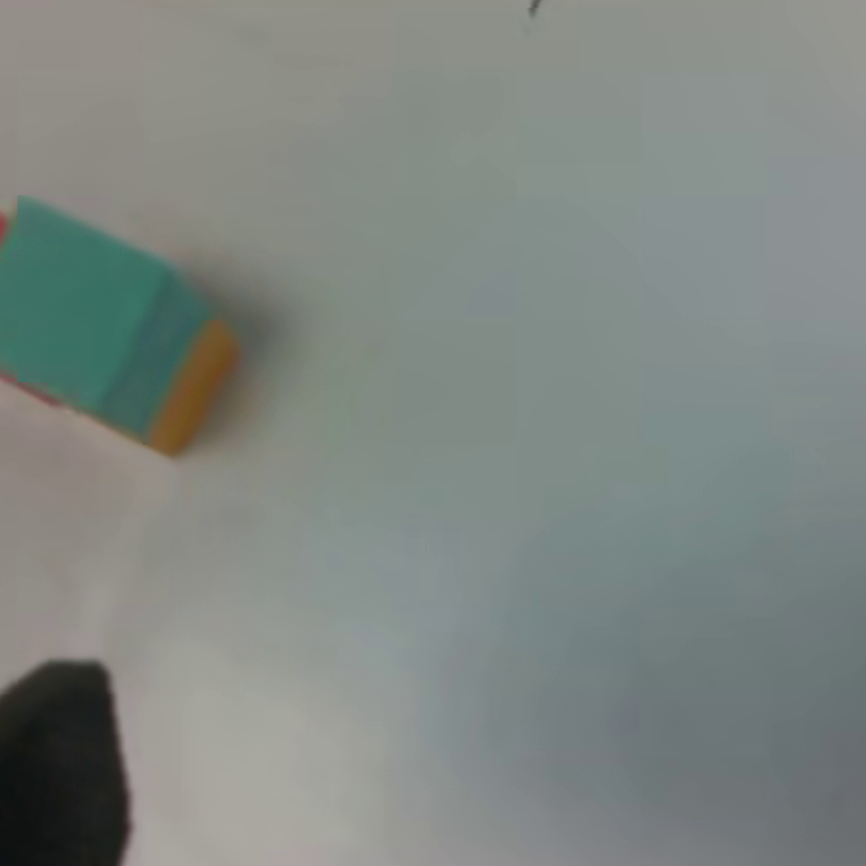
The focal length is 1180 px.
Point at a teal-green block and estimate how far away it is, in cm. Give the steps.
Position in the image: (55, 314)
Edges: (27, 382), (102, 232)
Apparent span = √((102 - 27)² + (382 - 232)²) = 168 px
Actual span ≈ 4.2 cm
Depth = focal length · actual span / apparent span = 1180 · 4.2 / 168 = 29.5 cm
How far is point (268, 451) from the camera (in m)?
0.363
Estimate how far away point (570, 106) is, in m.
0.395
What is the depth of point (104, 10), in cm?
39.6
